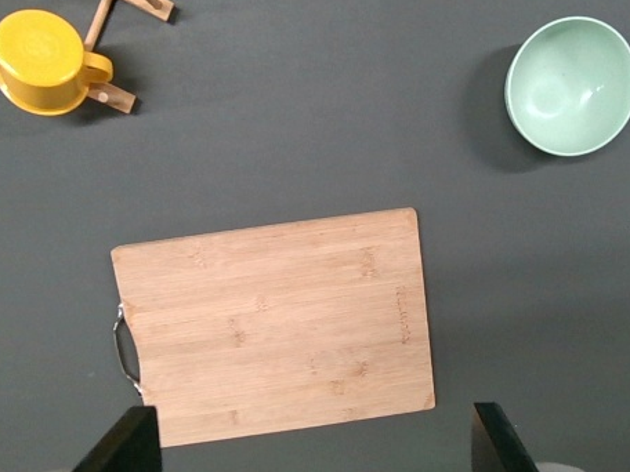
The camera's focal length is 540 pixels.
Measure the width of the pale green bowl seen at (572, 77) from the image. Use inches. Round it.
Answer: Approx. 5 inches.
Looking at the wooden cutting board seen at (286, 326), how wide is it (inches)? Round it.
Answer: Approx. 13 inches.
